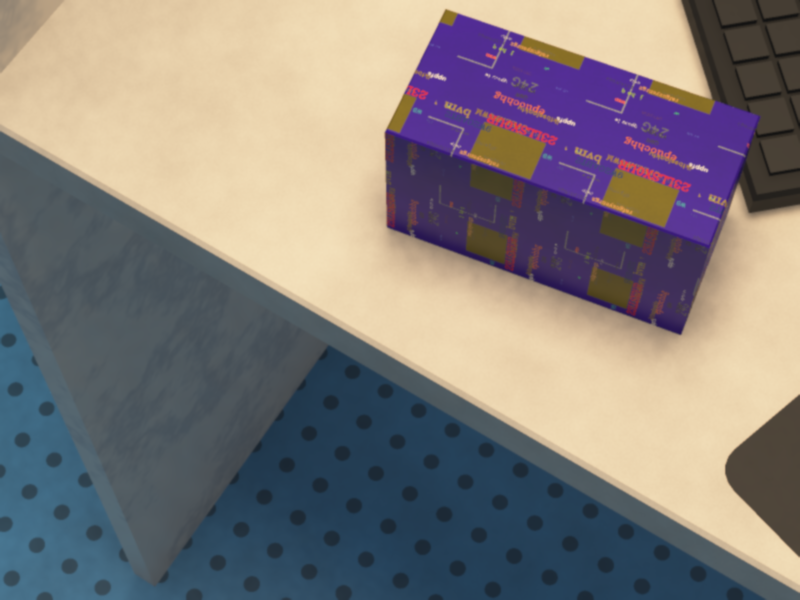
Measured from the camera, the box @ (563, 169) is 67.2 centimeters away.
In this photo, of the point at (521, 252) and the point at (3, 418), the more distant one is the point at (3, 418).
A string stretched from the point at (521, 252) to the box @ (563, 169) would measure 5.8 centimeters.
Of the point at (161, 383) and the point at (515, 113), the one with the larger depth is the point at (161, 383).
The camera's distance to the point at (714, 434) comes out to 70.8 centimeters.
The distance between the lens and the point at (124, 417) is 113.9 centimeters.
